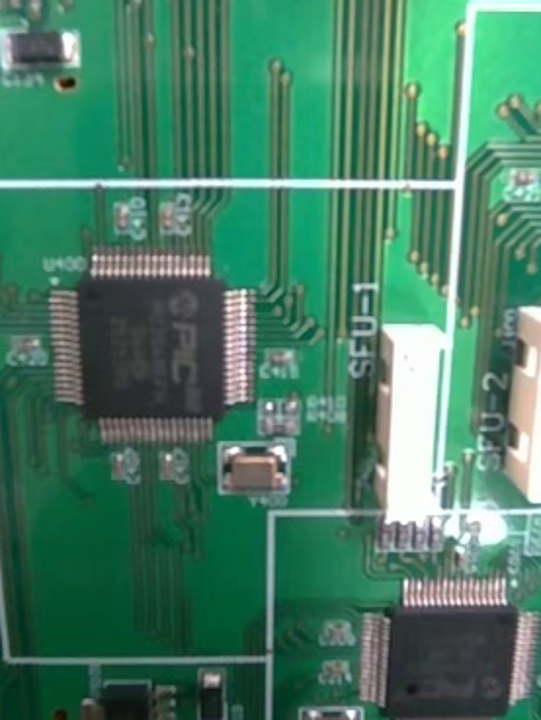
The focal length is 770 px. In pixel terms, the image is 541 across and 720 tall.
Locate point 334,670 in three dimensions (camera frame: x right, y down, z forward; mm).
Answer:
(5, 24, 60)

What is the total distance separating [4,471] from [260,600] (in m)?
0.021

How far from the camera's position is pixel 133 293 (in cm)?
5.1

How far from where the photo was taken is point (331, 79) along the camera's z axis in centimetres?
4.9

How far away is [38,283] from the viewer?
0.169 ft

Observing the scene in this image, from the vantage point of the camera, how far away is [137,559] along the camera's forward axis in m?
0.057

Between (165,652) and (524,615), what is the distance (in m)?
0.028

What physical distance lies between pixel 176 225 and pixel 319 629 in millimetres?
32

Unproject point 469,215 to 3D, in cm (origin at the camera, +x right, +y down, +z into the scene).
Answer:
(1.3, -1.0, 5.1)

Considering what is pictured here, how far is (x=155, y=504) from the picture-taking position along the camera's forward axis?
5.6 centimetres

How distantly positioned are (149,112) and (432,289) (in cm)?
2.2

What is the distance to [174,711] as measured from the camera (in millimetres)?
60

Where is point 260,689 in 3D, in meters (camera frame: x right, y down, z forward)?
(-0.001, 0.026, 0.060)

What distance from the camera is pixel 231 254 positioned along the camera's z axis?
5.1cm

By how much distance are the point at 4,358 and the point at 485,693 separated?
4.4cm

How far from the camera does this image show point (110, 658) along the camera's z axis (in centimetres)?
5.9

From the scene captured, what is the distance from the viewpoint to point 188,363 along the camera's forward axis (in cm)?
5.2
